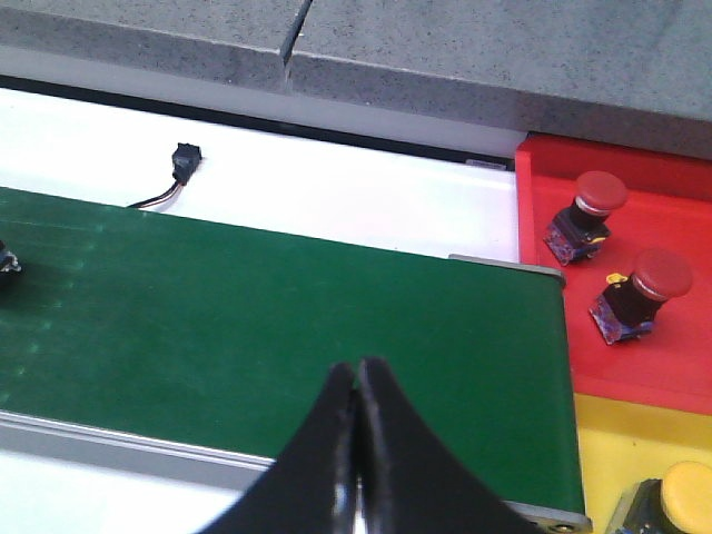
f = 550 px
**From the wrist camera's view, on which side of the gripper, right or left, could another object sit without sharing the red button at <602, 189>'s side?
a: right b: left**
b

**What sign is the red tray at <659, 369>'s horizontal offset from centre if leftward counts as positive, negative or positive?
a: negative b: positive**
a

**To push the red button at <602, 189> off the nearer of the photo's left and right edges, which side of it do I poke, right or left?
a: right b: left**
b

